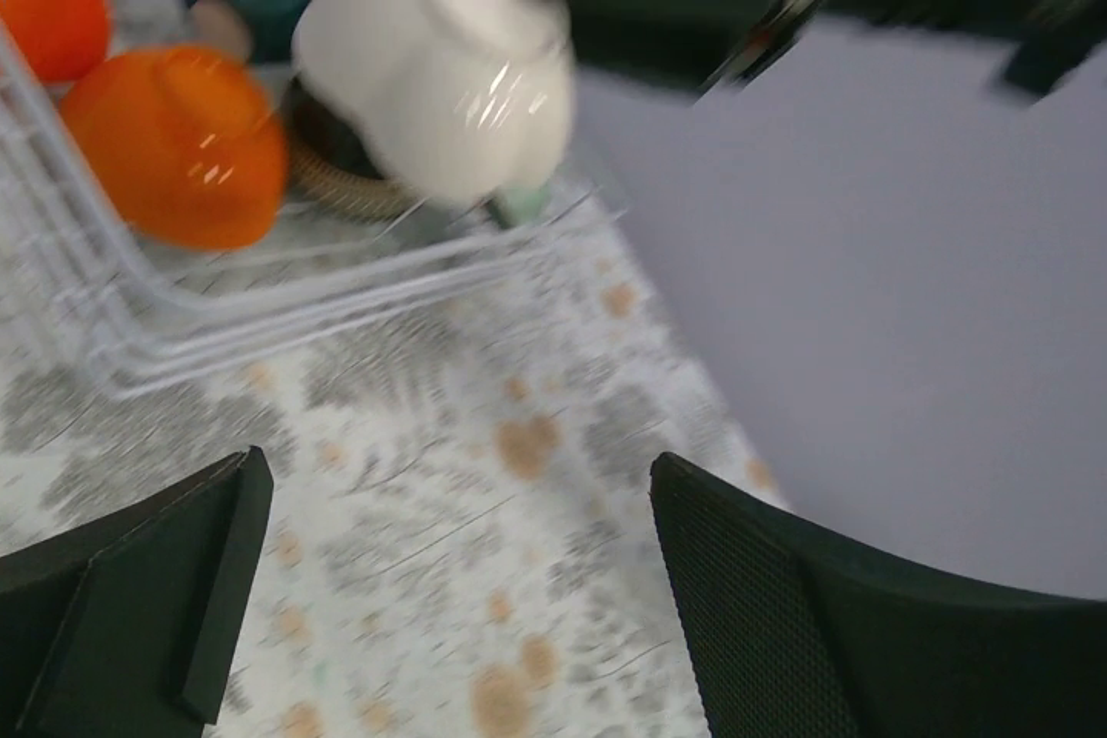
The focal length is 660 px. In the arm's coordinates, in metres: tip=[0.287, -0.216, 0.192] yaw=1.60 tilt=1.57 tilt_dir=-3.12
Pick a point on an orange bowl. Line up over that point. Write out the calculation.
Orange bowl: pixel (169, 116)
Going straight down, the gripper lands at: (171, 658)
Offset right in the image ≈ -0.087 m
Offset up in the image ≈ 0.210 m
Image right, in the arm's axes = (cos(yaw), sin(yaw)) = (cos(1.60), sin(1.60)) = (-0.029, 1.000)
Image up, in the arm's axes = (-sin(yaw), cos(yaw)) = (-1.000, -0.029)
Move = offset right · image right + offset up · image up = -0.087 · (-0.029, 1.000) + 0.210 · (-1.000, -0.029) = (-0.207, -0.093) m
Goal = tip + move = (0.287, -0.216) + (-0.207, -0.093) = (0.080, -0.309) m
Distance to move = √((-0.207)² + (-0.093)²) = 0.227 m
Lined up before moving (within 0.02 m)? 0.227 ≥ 0.02, so no
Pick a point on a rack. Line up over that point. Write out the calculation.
Rack: pixel (132, 308)
Going straight down, the gripper lands at: (171, 658)
Offset right in the image ≈ -0.063 m
Offset up in the image ≈ 0.156 m
Image right, in the arm's axes = (cos(yaw), sin(yaw)) = (cos(1.60), sin(1.60)) = (-0.029, 1.000)
Image up, in the arm's axes = (-sin(yaw), cos(yaw)) = (-1.000, -0.029)
Move = offset right · image right + offset up · image up = -0.063 · (-0.029, 1.000) + 0.156 · (-1.000, -0.029) = (-0.154, -0.068) m
Goal = tip + move = (0.287, -0.216) + (-0.154, -0.068) = (0.133, -0.284) m
Distance to move = √((-0.154)² + (-0.068)²) = 0.168 m
Lined up before moving (within 0.02 m)? 0.168 ≥ 0.02, so no
